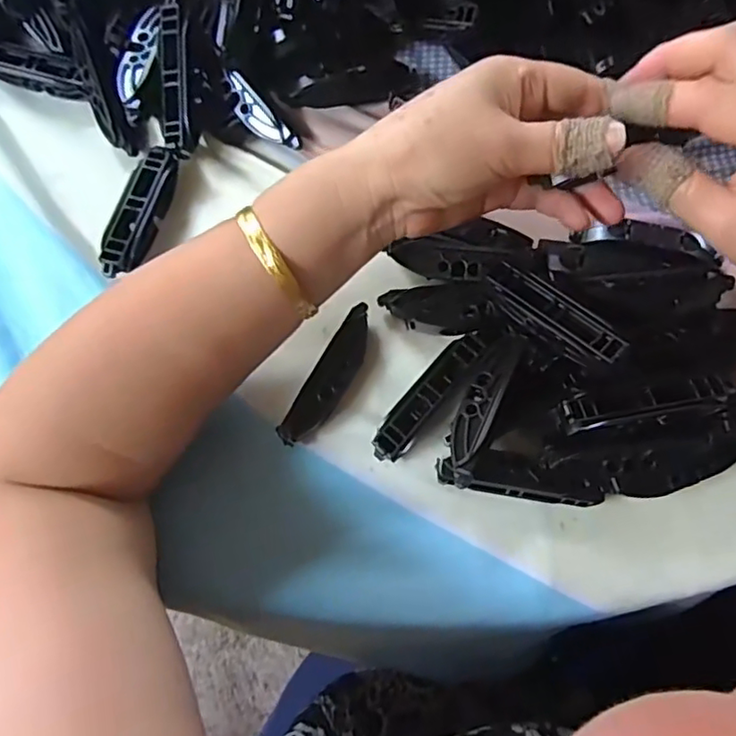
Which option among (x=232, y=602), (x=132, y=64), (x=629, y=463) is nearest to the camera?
(x=629, y=463)

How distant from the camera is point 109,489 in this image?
26.1 cm

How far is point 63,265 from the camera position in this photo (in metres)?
0.359

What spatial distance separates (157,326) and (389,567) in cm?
15.9

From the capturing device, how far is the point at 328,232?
258 mm

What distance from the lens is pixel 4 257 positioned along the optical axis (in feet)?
1.208

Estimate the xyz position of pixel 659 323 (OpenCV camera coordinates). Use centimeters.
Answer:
(13.8, -2.0, 27.3)

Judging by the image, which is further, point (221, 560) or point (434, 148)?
point (221, 560)

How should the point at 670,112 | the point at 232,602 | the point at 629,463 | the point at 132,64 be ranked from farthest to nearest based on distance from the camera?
the point at 132,64 → the point at 232,602 → the point at 629,463 → the point at 670,112

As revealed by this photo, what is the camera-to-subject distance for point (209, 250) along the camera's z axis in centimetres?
26.3

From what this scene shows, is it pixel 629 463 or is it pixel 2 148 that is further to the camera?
pixel 2 148

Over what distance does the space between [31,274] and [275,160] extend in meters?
0.152

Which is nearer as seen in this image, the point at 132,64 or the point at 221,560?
the point at 221,560

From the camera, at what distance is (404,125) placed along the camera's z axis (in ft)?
0.794

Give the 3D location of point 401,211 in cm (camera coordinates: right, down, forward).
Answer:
(1.5, -6.5, 25.8)

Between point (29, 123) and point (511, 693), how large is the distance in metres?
0.473

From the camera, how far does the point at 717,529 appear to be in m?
0.283

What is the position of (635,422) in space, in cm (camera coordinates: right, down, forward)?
(12.5, 2.6, 26.8)

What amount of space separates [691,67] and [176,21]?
0.268 metres

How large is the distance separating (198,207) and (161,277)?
4.58 inches

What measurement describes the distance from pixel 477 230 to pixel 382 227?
80 mm

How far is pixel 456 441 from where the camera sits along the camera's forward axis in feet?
0.908

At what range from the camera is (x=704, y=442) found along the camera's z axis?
26.3 cm
